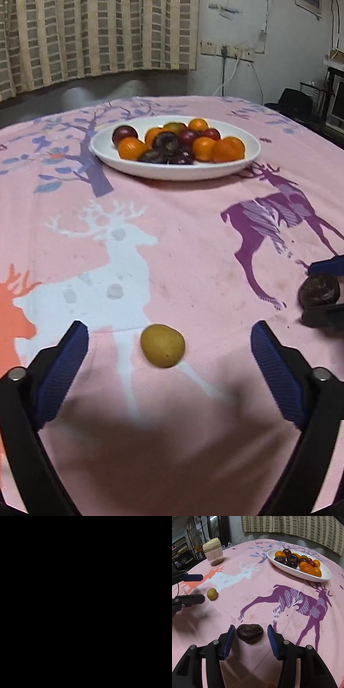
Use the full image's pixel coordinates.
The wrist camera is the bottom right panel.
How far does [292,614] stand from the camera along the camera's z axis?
0.140 meters

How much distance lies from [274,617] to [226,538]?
167.8 cm

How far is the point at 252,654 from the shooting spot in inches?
3.90

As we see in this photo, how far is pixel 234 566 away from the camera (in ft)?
0.876

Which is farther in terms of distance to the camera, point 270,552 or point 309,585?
point 270,552

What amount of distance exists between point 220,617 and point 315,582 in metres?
0.269

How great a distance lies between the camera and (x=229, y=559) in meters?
0.315

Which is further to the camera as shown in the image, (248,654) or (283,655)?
(248,654)

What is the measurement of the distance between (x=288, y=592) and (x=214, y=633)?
6.74 inches

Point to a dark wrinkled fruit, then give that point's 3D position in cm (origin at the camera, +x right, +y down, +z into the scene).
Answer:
(249, 633), at (-1.0, 3.9, 9.6)

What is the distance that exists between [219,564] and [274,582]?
0.253 metres

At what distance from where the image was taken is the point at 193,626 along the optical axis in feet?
0.409

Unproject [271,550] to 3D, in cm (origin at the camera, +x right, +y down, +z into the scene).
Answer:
(6.0, -21.5, 28.7)

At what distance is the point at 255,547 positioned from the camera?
16.21 inches

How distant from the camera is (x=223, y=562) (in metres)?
0.300

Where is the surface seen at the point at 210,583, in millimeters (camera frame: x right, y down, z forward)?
(-141, -57, 211)

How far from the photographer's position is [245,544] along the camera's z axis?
0.475 metres
